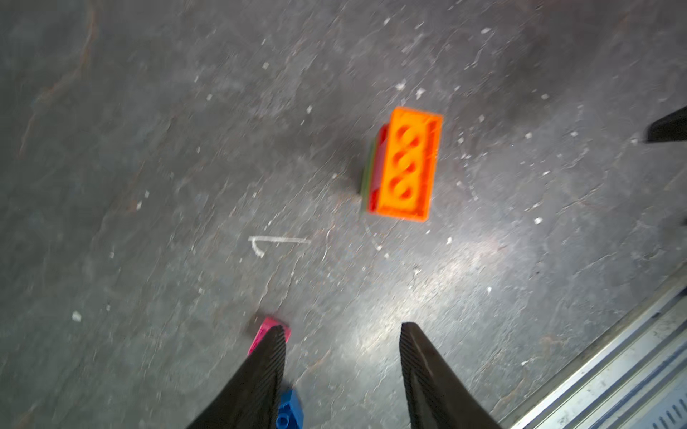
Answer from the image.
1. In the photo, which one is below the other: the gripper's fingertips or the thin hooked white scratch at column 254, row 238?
the gripper's fingertips
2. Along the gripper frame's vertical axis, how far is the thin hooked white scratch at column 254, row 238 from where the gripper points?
down 6.6 centimeters
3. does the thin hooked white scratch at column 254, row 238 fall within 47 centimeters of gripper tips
yes
